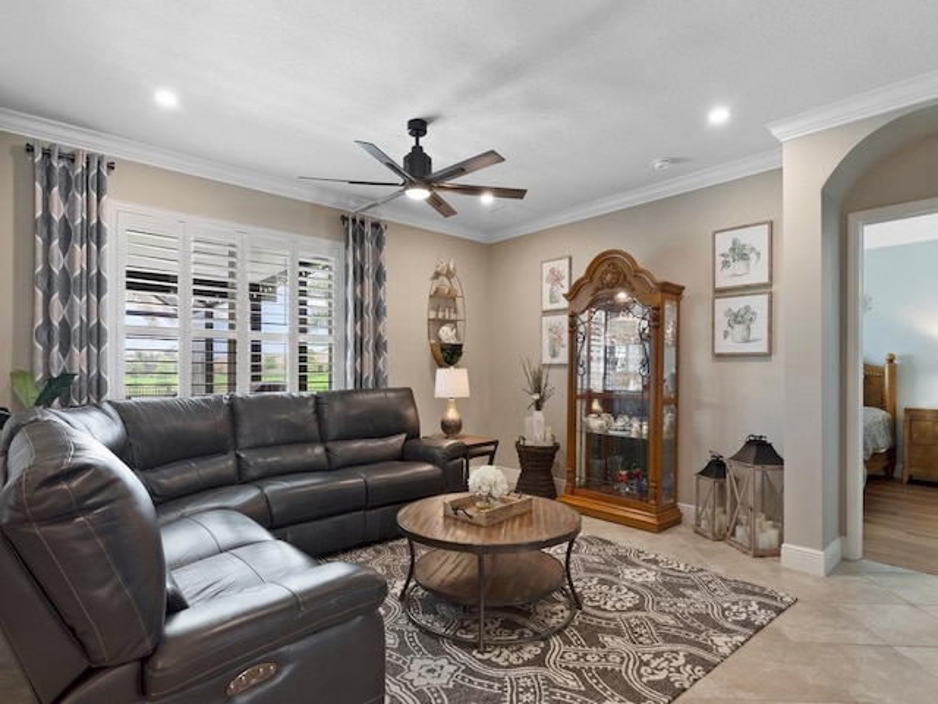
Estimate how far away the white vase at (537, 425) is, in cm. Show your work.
Opposite edges: (537, 410), (538, 445)
Real size ≈ 34.0 cm
Size in pixels = √((538 − 537)² + (445 − 410)²) = 35 px
Focal length ≈ 520 px
Depth = focal length × real size ÷ size in pixels = 520 × 34.0 ÷ 35 = 505.1 cm
